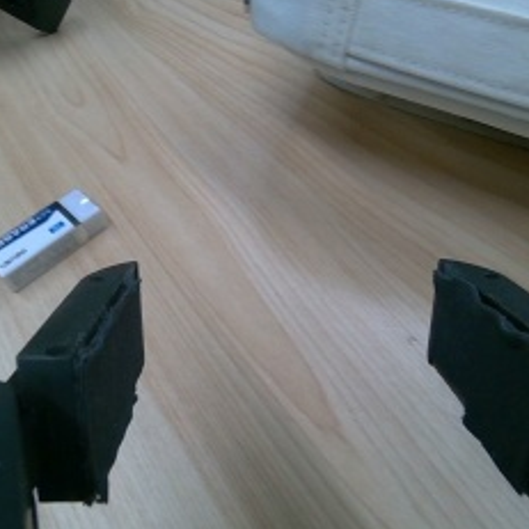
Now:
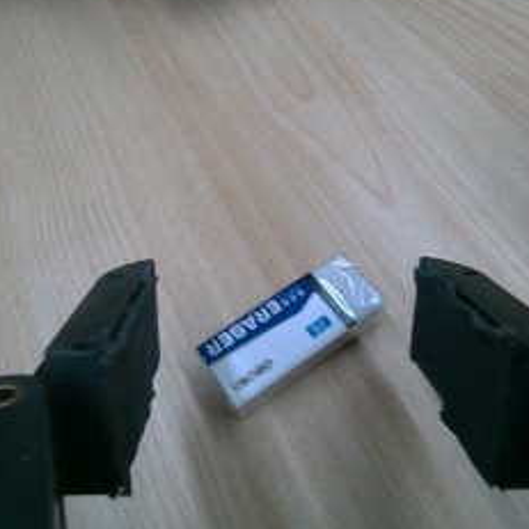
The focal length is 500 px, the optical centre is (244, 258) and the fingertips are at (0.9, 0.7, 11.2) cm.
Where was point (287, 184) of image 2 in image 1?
[60, 158]
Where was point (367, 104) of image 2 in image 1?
[119, 103]
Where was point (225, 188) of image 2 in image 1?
[19, 166]
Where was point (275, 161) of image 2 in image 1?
[54, 146]
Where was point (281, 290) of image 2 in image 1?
[38, 212]
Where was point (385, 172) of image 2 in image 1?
[124, 142]
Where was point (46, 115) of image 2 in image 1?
out of view
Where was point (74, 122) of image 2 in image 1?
out of view
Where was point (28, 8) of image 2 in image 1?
out of view
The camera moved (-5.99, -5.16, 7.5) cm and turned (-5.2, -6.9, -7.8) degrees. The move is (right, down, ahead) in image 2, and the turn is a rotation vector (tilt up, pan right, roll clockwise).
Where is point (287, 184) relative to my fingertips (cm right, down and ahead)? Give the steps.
Same point in image 1: (60, 158)
Lens distortion: small
Without the rotation = (60, 158) rotated by (5.2, 6.9, 7.8) degrees = (140, 94)
Disparity in x = 140 - 287 = -147 px
Pixels from centre = 140 - 244 = -104 px
Depth = (focal length · move right - pixels from centre · move ahead) / disparity = (500 · (-5.99) - (-104) · 7.5) / (-147) = (-2995 - (-780)) / (-147) = -2215 / (-147) = 15.1 cm
Right of the camera = (x - centre x) · depth / focal length = (287 - 244) · 15.1 / 500 = 1.3 cm
Down from the camera = (y - centre y) · depth / focal length = (184 - 258) · 15.1 / 500 = -2.2 cm
From the fingertips = (right, down, depth) - fingertips = (1.3, -2.2, 15.1) - (0.9, 0.7, 11.2) = (0.4, -2.9, 3.9) cm
If I closed now, would that point be between the fingertips? no
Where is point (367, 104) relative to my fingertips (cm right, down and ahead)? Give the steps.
Same point in image 1: (119, 103)
Lens distortion: small
Without the rotation = (119, 103) rotated by (5.2, 6.9, 7.8) degrees = (204, 44)
Disparity in x = 204 - 367 = -163 px
Pixels from centre = 204 - 244 = -40 px
Depth = (focal length · move right - pixels from centre · move ahead) / disparity = (500 · (-5.99) - (-40) · 7.5) / (-163) = (-2995 - (-300)) / (-163) = -2695 / (-163) = 16.5 cm
Right of the camera = (x - centre x) · depth / focal length = (367 - 244) · 16.5 / 500 = 4.1 cm
Down from the camera = (y - centre y) · depth / focal length = (104 - 258) · 16.5 / 500 = -5.1 cm
From the fingertips = (right, down, depth) - fingertips = (4.1, -5.1, 16.5) - (0.9, 0.7, 11.2) = (3.2, -5.8, 5.3) cm
If I closed now, would that point be between the fingertips? no
